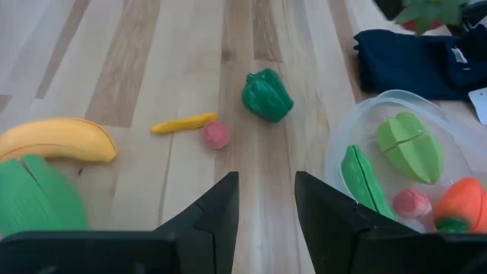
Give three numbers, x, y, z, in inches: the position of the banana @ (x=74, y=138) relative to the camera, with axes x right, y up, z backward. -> (-5.6, 0.0, -8.1)
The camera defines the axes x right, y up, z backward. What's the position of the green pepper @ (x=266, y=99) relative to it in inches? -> (0.9, 1.6, -9.9)
